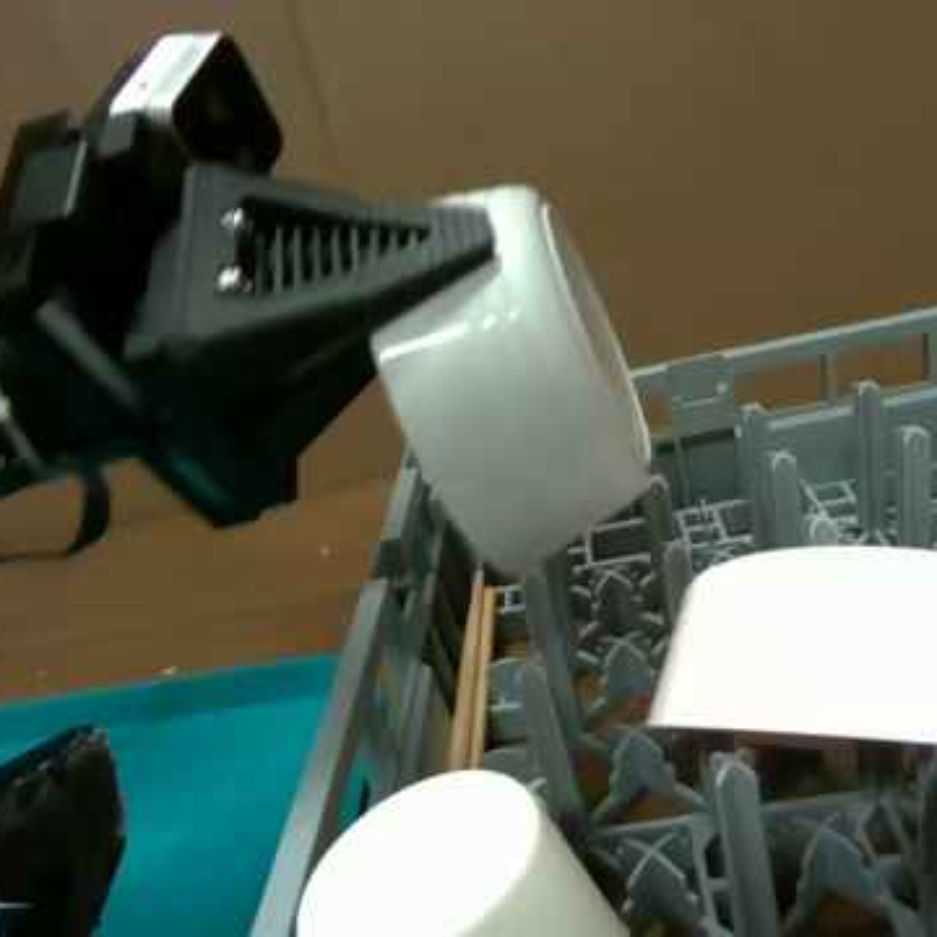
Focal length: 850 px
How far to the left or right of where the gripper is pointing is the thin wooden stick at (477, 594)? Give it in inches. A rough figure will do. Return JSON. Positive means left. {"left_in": 1}
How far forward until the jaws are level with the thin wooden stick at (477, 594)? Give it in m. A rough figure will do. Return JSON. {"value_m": 0.29}
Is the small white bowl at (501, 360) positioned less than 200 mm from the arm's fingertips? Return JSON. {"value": true}
